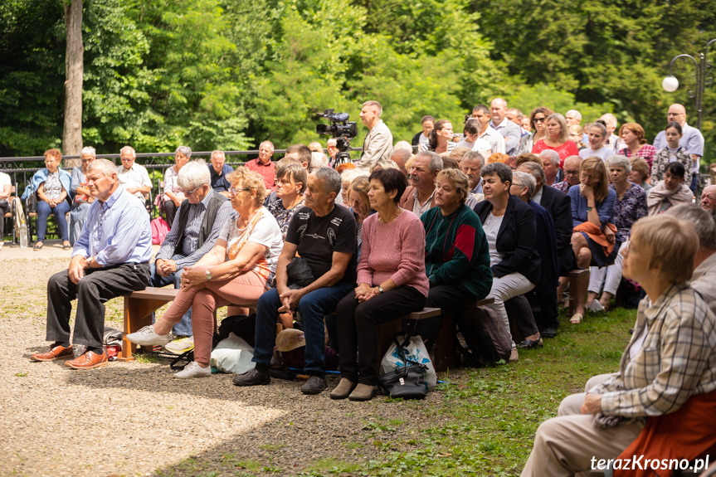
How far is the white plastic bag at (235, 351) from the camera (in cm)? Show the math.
Edges: (210, 363), (255, 363)
Real size: about 32.6 cm
Size in pixels = 255 - 210 = 45 px
Focal length: about 800 px
Distance from the camera = focal length * real size / size in pixels = 800 * 32.6 / 45 = 579.6 cm
